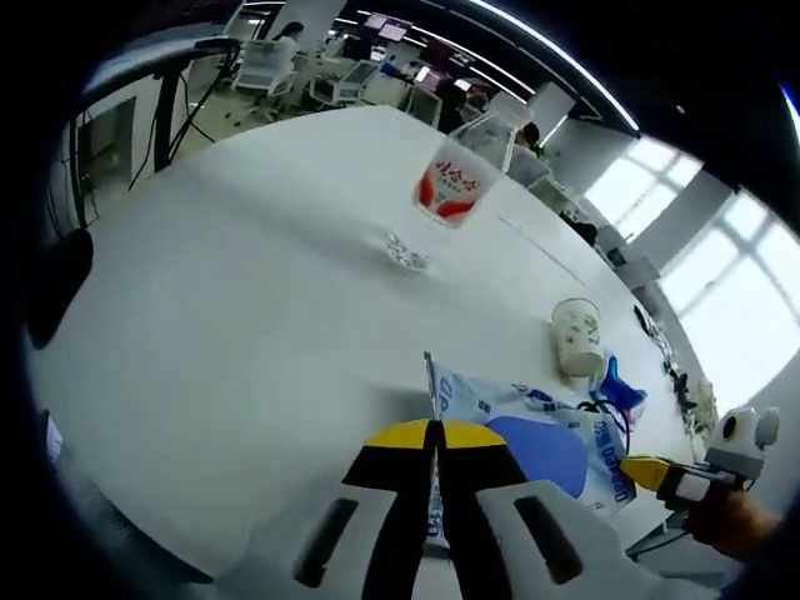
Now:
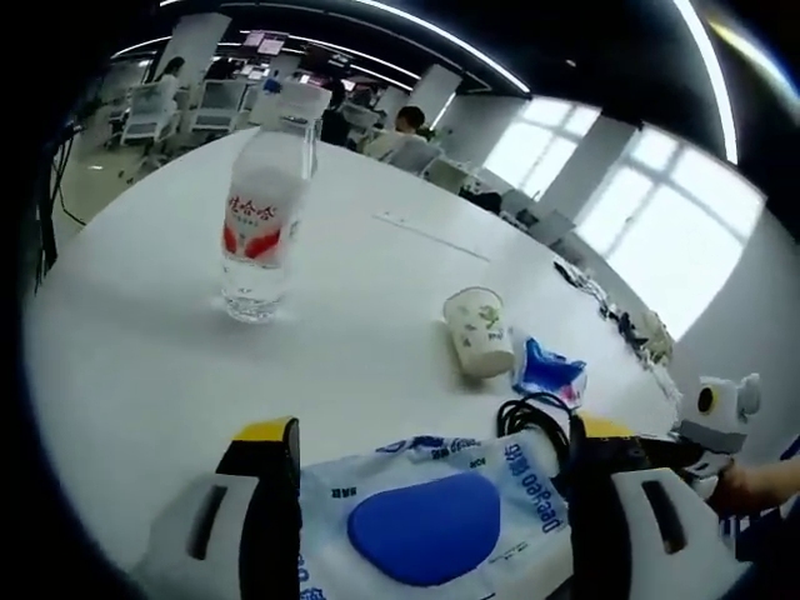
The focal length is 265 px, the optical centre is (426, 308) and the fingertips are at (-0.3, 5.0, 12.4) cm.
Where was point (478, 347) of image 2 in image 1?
[579, 346]
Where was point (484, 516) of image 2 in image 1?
[575, 467]
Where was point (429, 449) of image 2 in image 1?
[541, 402]
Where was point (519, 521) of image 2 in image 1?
[597, 485]
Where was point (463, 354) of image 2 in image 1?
[564, 349]
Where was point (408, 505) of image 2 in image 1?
[525, 435]
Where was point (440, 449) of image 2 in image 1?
[550, 403]
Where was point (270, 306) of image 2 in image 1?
[423, 261]
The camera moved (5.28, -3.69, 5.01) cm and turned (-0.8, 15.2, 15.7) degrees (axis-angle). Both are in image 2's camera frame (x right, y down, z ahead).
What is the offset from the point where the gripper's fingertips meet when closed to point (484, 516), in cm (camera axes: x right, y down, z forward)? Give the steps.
Same point in image 1: (575, 467)
Lens distortion: too large to triangulate
Estimated depth ~ 14.1 cm
Right of the camera ~ 4.1 cm
Down from the camera ~ 14.7 cm
From the fingertips = (right, down, depth) - fingertips = (4.1, 14.7, 14.1) - (-0.3, 5.0, 12.4) = (4.4, 9.7, 1.7) cm
Between the fingers? no
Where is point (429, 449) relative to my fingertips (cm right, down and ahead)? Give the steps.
Same point in image 1: (541, 402)
Lens distortion: too large to triangulate
Estimated depth ~ 17.7 cm
Right of the camera ~ 0.2 cm
Down from the camera ~ 10.4 cm
From the fingertips = (right, down, depth) - fingertips = (0.2, 10.4, 17.7) - (-0.3, 5.0, 12.4) = (0.5, 5.4, 5.3) cm
Between the fingers? no
